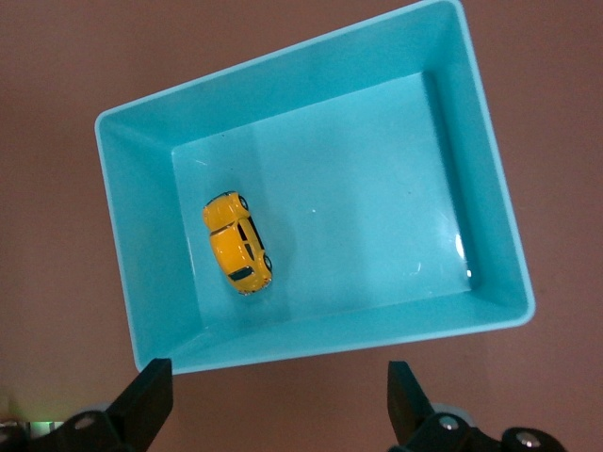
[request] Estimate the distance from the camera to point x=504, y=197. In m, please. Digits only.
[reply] 0.258
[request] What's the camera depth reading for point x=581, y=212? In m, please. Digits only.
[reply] 0.321
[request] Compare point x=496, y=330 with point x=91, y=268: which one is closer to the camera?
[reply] point x=496, y=330
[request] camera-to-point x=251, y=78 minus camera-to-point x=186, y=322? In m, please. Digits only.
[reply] -0.071
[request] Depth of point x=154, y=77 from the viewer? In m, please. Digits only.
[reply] 0.427
